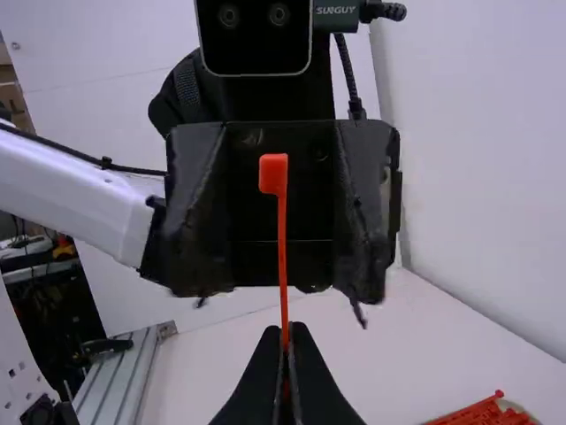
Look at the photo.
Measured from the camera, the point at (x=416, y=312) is 731 millimetres away.
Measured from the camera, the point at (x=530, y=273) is 572 millimetres away.
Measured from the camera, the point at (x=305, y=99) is 156 millimetres away.
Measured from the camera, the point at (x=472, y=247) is 695 millimetres away.
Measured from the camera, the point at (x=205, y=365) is 697 millimetres away.
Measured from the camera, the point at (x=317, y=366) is 68 millimetres away.
